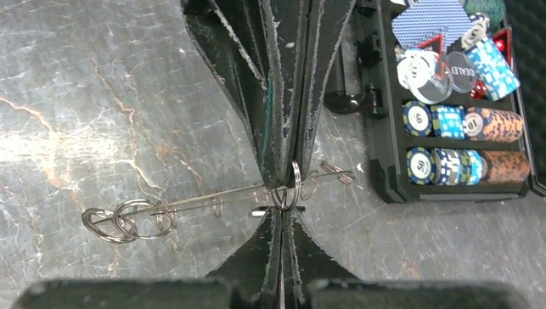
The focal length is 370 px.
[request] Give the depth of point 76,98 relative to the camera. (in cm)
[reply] Roughly 32.8 centimeters.
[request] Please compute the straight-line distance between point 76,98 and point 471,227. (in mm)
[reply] About 467 millimeters apart.
